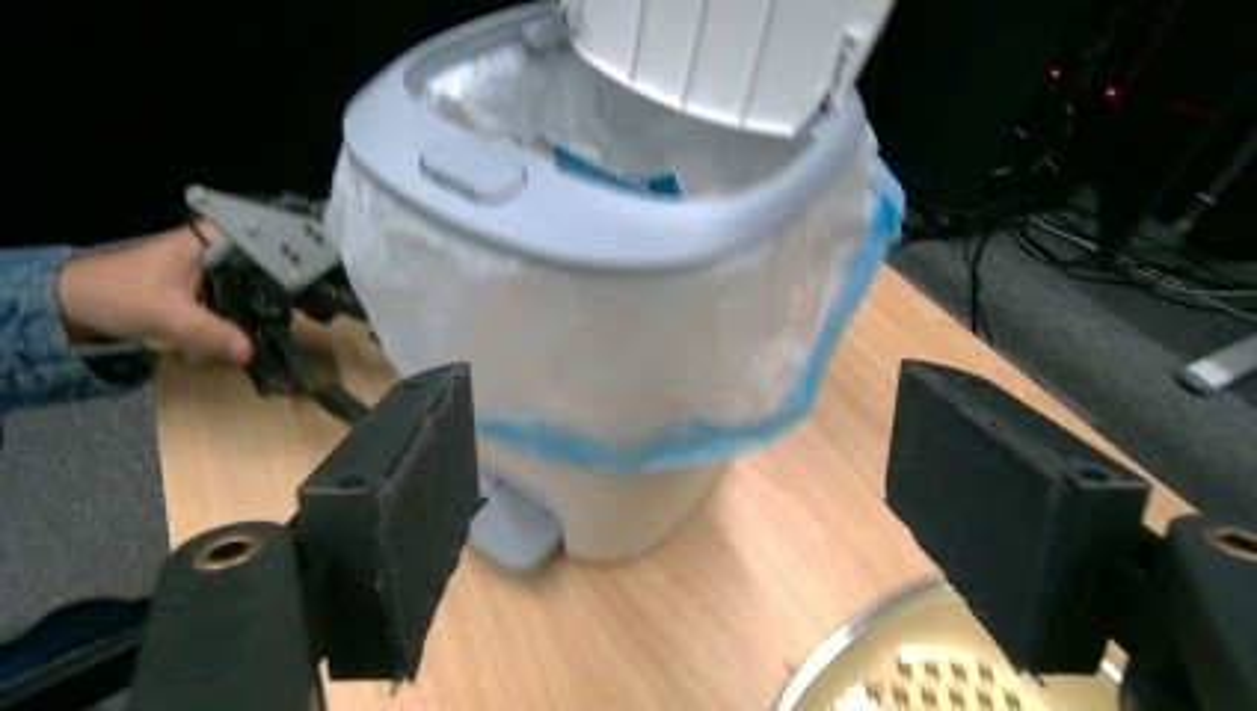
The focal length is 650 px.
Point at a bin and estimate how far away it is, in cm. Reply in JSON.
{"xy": [624, 297], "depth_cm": 21.0}
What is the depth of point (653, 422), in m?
0.263
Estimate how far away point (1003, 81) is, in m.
1.516
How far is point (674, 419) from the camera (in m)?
0.263
